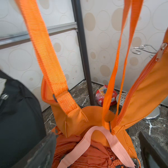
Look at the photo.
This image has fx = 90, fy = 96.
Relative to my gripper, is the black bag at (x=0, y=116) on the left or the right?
Left.

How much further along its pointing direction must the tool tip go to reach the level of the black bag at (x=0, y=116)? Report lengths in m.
Around 0.075 m.

